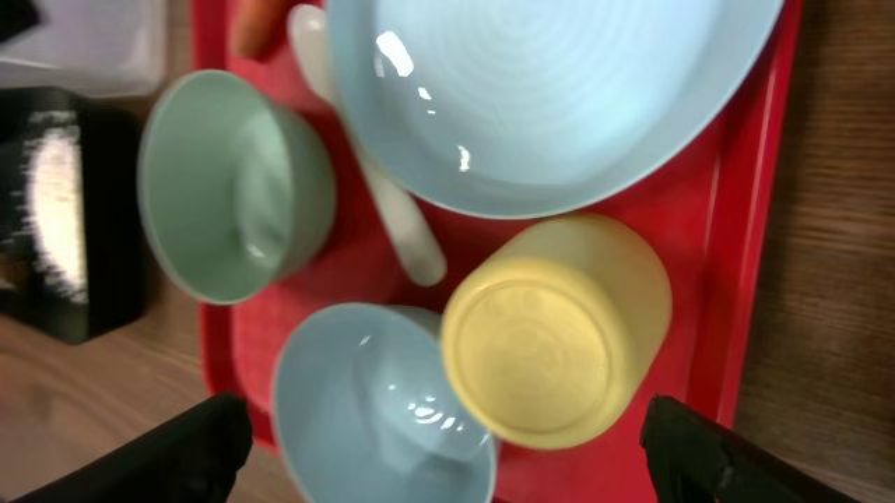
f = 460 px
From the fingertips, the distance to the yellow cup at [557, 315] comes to 4.4 cm.
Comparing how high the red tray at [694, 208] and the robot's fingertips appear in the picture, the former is higher.
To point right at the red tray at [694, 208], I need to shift 9.8 cm right and 1.2 cm up.
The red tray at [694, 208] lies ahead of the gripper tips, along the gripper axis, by 9.7 cm.
